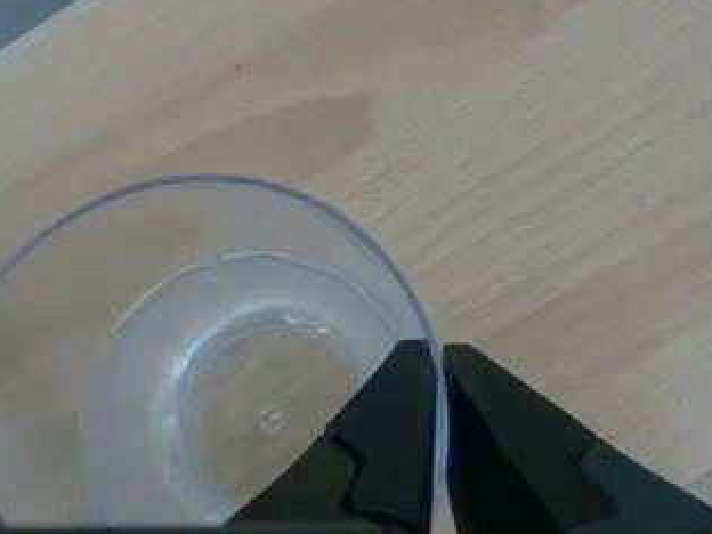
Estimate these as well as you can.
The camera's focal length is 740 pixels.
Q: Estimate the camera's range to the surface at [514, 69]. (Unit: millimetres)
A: 192 mm or so.
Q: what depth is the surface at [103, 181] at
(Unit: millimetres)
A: Depth: 201 mm.
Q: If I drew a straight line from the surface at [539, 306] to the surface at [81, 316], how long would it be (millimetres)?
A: It comes to 116 mm.
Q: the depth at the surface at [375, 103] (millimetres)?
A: The surface at [375, 103] sits about 195 mm away.
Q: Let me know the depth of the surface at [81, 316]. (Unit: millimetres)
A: Estimated at 189 mm.
